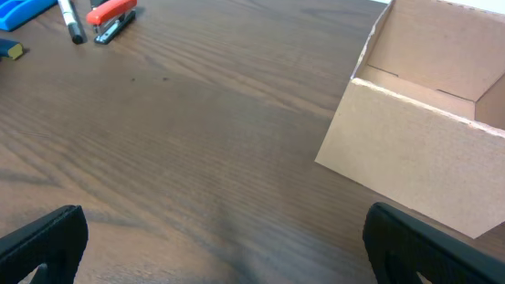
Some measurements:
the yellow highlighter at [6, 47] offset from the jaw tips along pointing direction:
11.4in
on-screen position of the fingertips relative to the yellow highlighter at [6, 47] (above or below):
below
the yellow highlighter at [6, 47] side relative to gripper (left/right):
left
